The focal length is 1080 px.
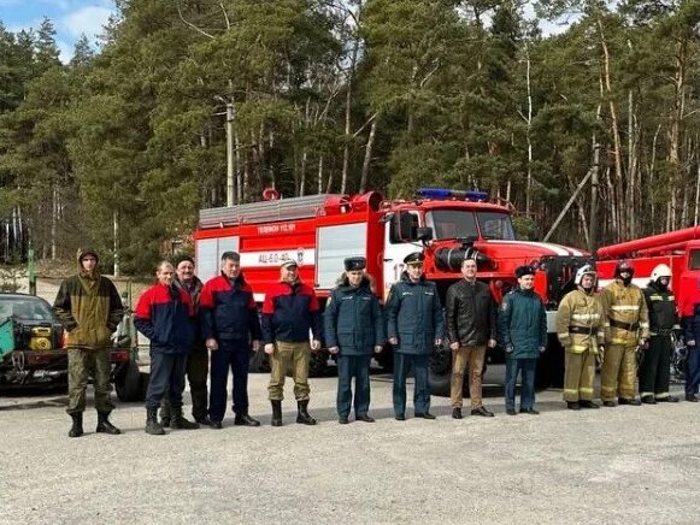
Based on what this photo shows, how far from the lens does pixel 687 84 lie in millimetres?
48498

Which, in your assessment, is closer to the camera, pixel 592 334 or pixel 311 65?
pixel 592 334

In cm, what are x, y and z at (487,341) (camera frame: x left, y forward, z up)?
(-163, 1274, -94)

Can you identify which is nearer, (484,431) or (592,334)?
(484,431)

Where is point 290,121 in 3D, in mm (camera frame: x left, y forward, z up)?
(2256, 42730, 5428)

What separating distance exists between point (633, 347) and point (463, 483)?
6036mm

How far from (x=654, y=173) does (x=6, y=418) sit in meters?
48.2

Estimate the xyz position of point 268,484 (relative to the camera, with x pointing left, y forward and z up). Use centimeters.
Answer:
(62, 814, -169)

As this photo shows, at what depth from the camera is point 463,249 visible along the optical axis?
53.1 feet

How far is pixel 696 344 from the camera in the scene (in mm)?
14128

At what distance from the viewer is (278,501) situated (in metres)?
7.52

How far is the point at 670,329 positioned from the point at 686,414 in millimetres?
1876

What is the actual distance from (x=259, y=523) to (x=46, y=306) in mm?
10208

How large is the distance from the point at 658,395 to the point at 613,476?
5929 millimetres

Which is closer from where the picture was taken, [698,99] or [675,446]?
[675,446]

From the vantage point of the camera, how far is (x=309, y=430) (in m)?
11.2

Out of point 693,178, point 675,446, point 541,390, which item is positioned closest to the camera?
point 675,446

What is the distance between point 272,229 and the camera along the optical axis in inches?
783

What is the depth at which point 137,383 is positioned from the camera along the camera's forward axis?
47.8 feet

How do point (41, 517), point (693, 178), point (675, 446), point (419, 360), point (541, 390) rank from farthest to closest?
point (693, 178), point (541, 390), point (419, 360), point (675, 446), point (41, 517)

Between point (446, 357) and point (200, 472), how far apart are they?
7.22 metres

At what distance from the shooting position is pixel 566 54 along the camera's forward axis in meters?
53.6

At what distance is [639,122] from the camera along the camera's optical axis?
56.0 metres
